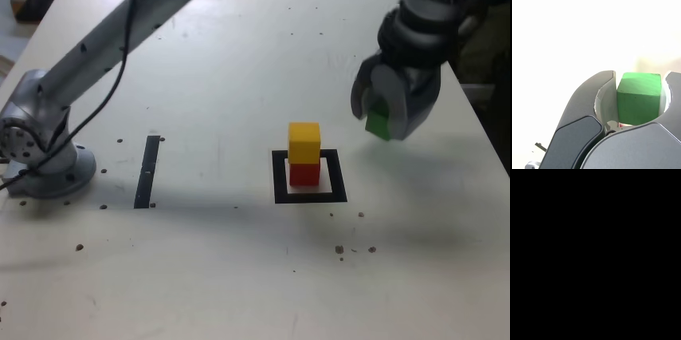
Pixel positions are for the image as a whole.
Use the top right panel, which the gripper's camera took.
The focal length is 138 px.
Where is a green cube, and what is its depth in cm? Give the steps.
Location: (639, 97)
Endpoints: (617, 98), (659, 99)
Size in the image = sqrt((659 - 617)**2 + (99 - 98)**2) = 42 px
Physical size ~ 3.3 cm
Distance from the camera = focal length * physical size / size in the image = 138 * 3.3 / 42 = 10.8 cm
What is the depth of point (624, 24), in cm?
16.5
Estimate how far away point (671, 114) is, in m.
0.065
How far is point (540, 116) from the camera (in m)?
0.297
